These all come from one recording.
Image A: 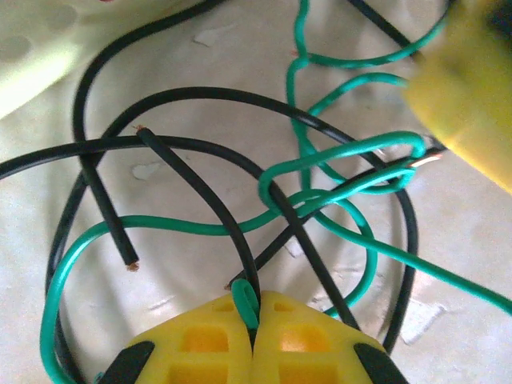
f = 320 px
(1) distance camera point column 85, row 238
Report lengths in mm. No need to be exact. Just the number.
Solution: 82
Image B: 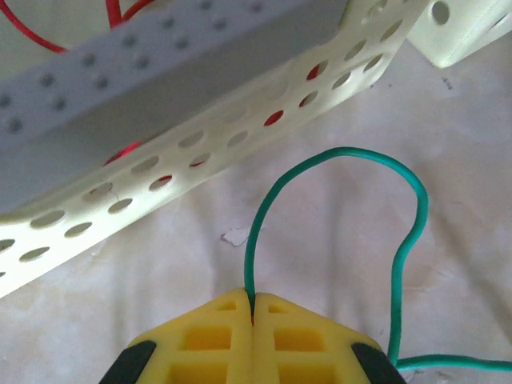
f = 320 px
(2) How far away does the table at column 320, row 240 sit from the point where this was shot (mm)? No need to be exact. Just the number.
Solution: 118
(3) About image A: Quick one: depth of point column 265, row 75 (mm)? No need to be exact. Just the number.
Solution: 108
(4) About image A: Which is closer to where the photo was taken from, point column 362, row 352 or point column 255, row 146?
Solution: point column 362, row 352
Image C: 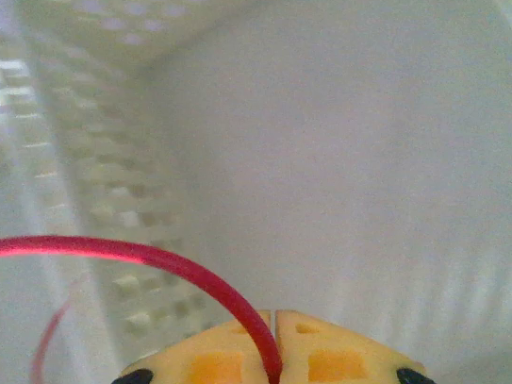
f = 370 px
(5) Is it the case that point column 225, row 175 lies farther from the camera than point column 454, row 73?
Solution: Yes.
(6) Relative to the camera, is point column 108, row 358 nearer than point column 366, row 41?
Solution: Yes.
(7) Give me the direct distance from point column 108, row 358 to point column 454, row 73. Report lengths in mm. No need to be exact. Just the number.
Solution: 192
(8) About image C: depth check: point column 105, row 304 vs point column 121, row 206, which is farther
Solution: point column 121, row 206
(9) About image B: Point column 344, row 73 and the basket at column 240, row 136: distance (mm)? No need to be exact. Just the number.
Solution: 42
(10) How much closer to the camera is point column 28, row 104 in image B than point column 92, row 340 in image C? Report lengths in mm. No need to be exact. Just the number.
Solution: 89
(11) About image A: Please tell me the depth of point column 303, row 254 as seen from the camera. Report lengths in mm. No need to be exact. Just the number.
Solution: 100
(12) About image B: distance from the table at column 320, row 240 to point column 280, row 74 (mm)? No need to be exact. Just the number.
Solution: 62
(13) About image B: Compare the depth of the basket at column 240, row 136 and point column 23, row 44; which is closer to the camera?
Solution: basket at column 240, row 136
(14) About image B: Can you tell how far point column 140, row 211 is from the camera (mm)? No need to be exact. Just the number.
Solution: 113
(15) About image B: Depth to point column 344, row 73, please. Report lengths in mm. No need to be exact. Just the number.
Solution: 109
